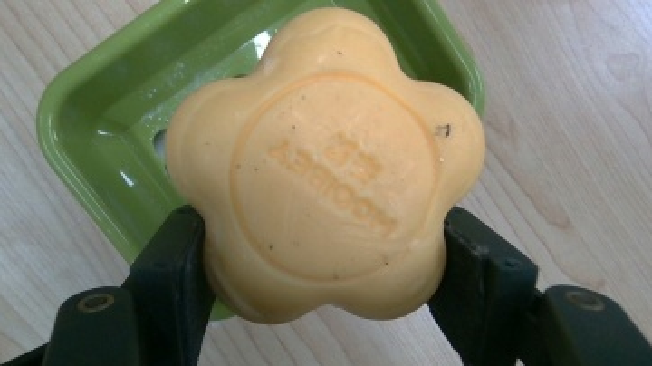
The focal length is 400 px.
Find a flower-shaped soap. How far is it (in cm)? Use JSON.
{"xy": [325, 149], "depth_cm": 6.7}
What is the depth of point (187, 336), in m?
0.070
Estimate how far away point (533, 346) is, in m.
0.068
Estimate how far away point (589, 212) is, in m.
0.174
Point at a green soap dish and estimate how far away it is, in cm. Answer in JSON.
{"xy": [194, 40], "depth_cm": 13.5}
